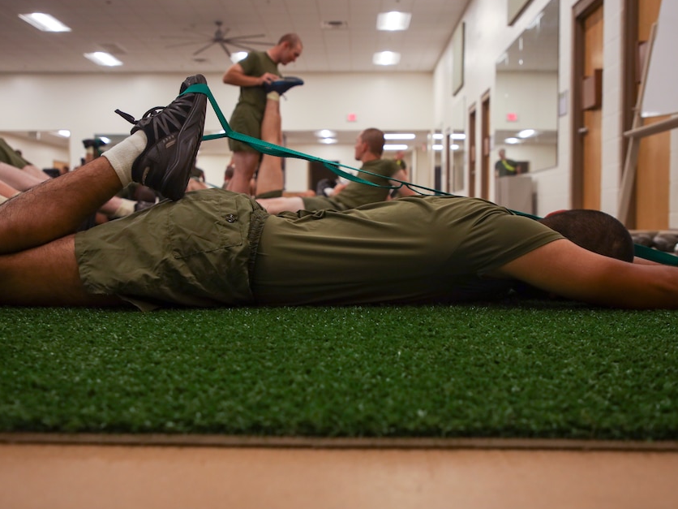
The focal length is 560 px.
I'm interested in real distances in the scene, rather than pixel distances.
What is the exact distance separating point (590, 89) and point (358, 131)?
9.27m

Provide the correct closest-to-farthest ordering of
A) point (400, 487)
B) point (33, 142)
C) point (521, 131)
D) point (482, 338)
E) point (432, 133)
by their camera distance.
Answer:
1. point (400, 487)
2. point (482, 338)
3. point (521, 131)
4. point (432, 133)
5. point (33, 142)

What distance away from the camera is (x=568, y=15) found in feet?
17.2

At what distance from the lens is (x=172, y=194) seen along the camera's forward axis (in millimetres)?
1425

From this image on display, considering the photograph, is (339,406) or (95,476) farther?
(339,406)

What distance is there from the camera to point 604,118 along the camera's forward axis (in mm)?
4523

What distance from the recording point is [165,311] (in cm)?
143

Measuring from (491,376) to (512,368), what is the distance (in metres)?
0.06

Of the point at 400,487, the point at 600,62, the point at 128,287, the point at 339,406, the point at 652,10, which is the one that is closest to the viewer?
the point at 400,487

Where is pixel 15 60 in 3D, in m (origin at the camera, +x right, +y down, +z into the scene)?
(-7.22, -4.32, 12.31)

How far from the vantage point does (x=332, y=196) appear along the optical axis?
152 inches

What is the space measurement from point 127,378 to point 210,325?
0.40m

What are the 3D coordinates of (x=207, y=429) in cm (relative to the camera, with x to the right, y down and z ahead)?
(-16, 21, 69)

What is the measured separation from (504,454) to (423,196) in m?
0.88

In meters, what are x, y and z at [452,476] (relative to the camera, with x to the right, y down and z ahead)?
(0.13, 0.24, 0.62)

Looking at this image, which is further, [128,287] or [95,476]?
[128,287]

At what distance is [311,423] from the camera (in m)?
0.69

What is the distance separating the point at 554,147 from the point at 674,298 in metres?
4.64

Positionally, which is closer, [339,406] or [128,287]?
[339,406]

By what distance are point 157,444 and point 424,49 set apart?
39.8ft

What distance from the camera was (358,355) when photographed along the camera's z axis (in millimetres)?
989

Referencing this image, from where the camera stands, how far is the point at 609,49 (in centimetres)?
440

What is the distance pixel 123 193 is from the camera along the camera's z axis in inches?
163
